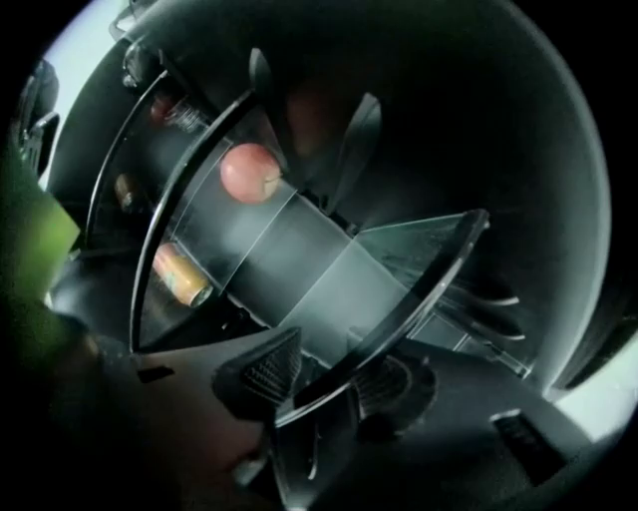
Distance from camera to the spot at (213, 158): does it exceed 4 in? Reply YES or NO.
YES
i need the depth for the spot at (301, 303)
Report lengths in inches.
It's 11.9 in away.
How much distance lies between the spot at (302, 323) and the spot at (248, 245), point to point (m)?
That's roughly 0.201 m.
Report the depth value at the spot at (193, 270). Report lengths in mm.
Depth: 196 mm.
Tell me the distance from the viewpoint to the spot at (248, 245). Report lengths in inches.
The depth is 11.2 in.
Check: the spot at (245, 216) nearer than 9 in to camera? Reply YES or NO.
NO
